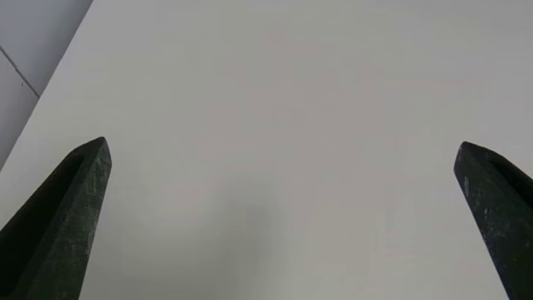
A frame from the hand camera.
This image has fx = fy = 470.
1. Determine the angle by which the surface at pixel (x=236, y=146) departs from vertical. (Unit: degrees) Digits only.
90
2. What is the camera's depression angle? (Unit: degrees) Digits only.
60
